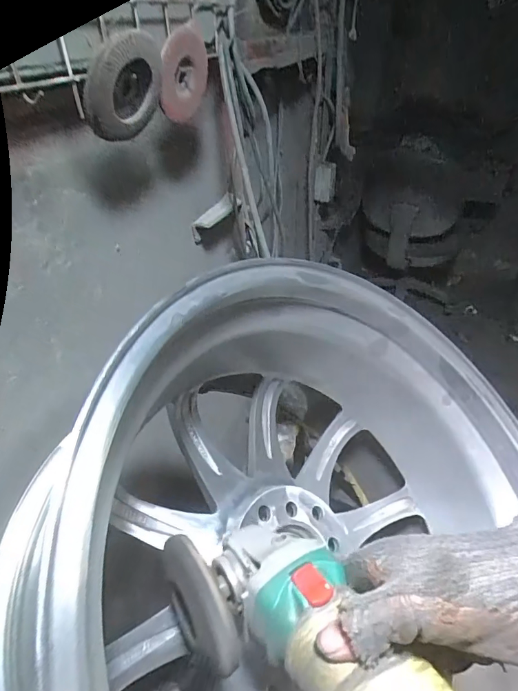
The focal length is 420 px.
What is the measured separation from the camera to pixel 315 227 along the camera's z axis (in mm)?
1360

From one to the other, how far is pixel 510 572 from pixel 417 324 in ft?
0.904

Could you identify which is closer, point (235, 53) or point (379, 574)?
point (379, 574)

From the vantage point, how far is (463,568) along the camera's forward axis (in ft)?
0.797

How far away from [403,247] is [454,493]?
1483 mm

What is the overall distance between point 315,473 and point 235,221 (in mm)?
459

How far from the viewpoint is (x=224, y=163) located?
28.74 inches

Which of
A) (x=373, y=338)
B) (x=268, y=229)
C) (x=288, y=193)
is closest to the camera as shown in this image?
(x=373, y=338)

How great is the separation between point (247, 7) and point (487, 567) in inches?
38.87

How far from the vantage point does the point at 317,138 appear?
116.7 centimetres

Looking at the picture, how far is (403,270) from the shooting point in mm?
1871

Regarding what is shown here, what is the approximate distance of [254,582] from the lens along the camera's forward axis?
29.8 cm

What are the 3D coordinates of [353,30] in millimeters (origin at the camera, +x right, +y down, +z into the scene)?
(255, -854, 1144)

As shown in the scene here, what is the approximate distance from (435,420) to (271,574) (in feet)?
0.965

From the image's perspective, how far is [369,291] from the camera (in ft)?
1.452

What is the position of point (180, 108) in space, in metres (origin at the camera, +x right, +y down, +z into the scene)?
(-0.096, -0.289, 0.515)

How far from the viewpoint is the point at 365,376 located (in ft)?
1.644

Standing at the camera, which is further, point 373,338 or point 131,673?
point 373,338

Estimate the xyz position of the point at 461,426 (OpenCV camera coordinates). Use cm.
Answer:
(23.5, 9.4, 49.1)

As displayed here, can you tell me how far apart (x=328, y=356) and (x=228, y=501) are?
19.1 centimetres

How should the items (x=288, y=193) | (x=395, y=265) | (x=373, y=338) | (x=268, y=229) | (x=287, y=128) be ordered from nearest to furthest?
(x=373, y=338)
(x=268, y=229)
(x=287, y=128)
(x=288, y=193)
(x=395, y=265)

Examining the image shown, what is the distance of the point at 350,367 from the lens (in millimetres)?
494

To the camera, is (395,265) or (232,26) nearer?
(232,26)
